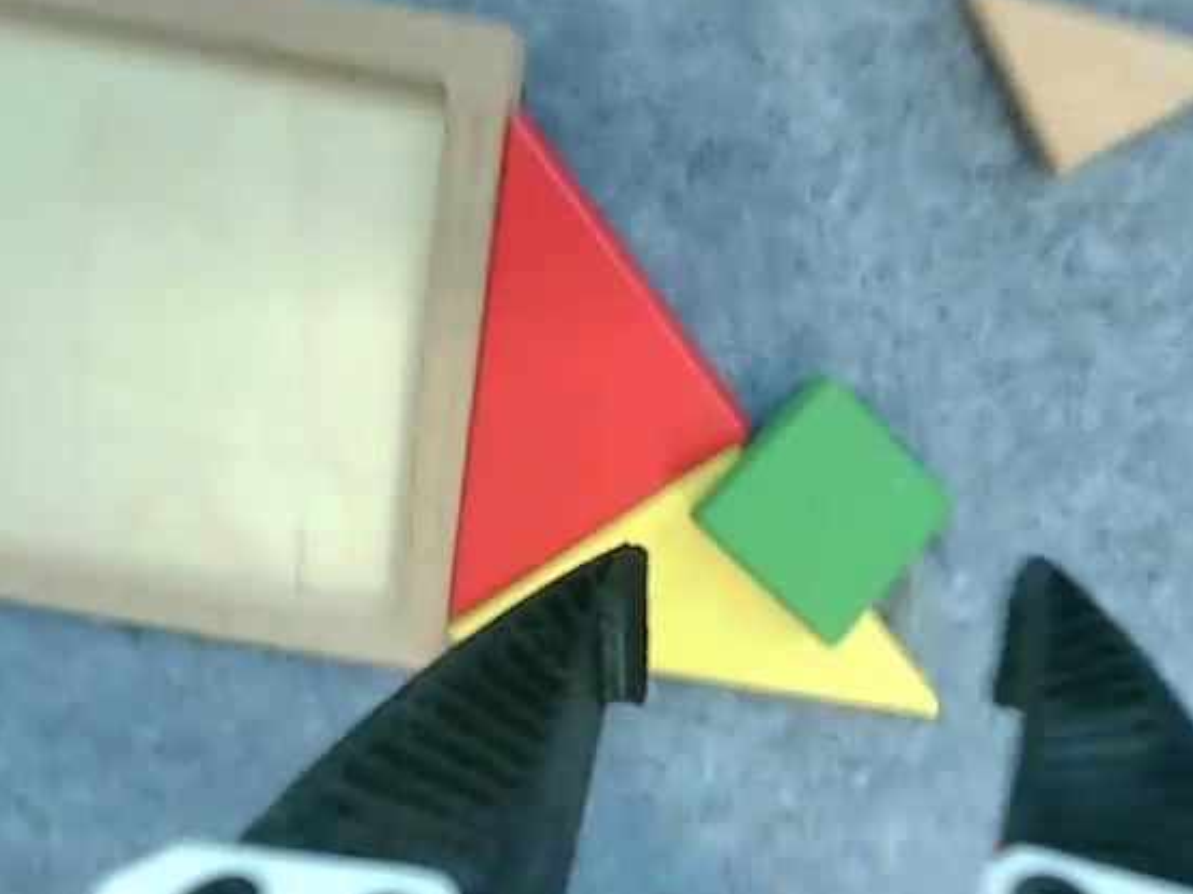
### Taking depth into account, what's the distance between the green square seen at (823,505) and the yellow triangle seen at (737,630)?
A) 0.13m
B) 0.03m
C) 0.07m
B

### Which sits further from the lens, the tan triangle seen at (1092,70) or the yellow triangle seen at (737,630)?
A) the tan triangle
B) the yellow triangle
B

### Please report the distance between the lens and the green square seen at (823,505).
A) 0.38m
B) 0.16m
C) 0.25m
B

